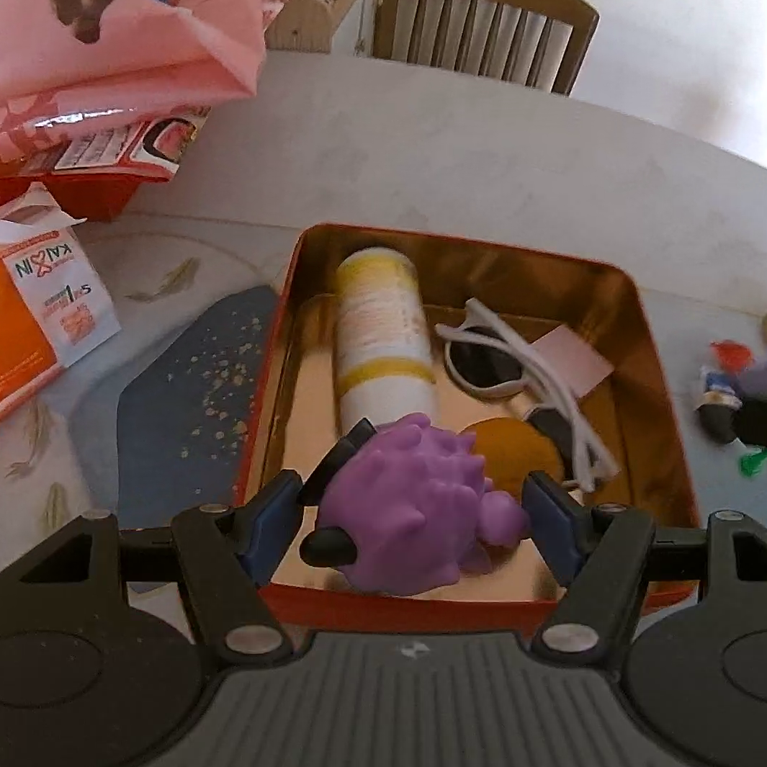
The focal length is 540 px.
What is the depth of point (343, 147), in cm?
42.7
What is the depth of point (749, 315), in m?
0.382
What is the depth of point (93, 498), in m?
0.225
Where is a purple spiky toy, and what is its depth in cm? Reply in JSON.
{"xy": [416, 503], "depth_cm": 12.3}
